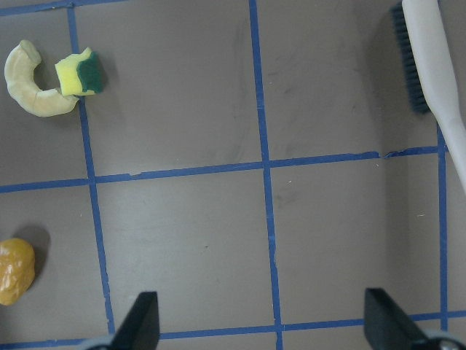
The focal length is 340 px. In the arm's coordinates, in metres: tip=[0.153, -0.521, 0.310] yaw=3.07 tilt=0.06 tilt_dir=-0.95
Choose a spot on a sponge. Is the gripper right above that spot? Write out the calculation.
Sponge: pixel (80, 71)
Going straight down, the gripper lands at: (252, 205)
Error right in the image ~ -0.205 m
Error up in the image ~ 0.176 m
Image right, in the arm's axes = (cos(yaw), sin(yaw)) = (cos(3.07), sin(3.07)) = (-0.997, 0.072)
Image up, in the arm's axes = (-sin(yaw), cos(yaw)) = (-0.072, -0.997)
Move = error right * image right + error up * image up = -0.205 * (-0.997, 0.072) + 0.176 * (-0.072, -0.997) = (0.192, -0.190) m
Goal = tip + move = (0.153, -0.521) + (0.192, -0.190) = (0.345, -0.711) m
Distance to move = sqrt(0.192**2 + (-0.190)**2) = 0.270 m
Lined up (within 0.02 m)? 0.270 >= 0.02, so no
